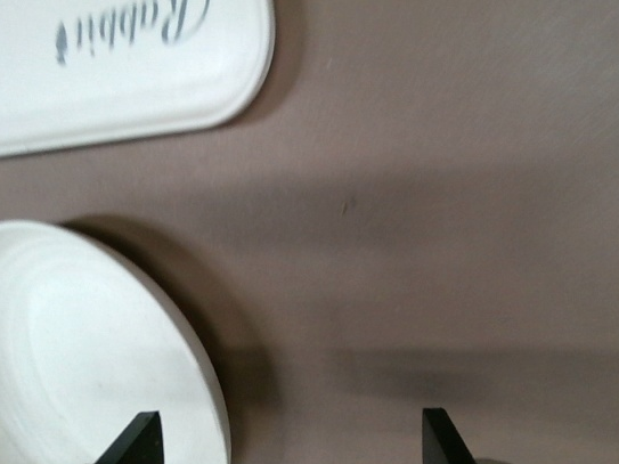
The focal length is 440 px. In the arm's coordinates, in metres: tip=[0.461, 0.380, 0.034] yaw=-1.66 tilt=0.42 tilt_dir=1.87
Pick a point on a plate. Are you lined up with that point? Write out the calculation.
Plate: pixel (70, 358)
Going straight down, the gripper lands at: (327, 372)
Offset right in the image ≈ -0.163 m
Offset up in the image ≈ -0.024 m (measured in the arm's xy plane; from this camera angle, the point appears above the landing spot)
Image right, in the arm's axes = (cos(yaw), sin(yaw)) = (cos(-1.66), sin(-1.66)) = (-0.089, -0.996)
Image up, in the arm's axes = (-sin(yaw), cos(yaw)) = (0.996, -0.089)
Move = offset right × image right + offset up × image up = -0.163 × (-0.089, -0.996) + (-0.024) × (0.996, -0.089) = (-0.009, 0.164) m
Goal = tip + move = (0.461, 0.380) + (-0.009, 0.164) = (0.452, 0.544) m
Length of the move = √((-0.009)² + 0.164²) = 0.164 m
Lined up (within 0.02 m)? 0.164 ≥ 0.02, so no
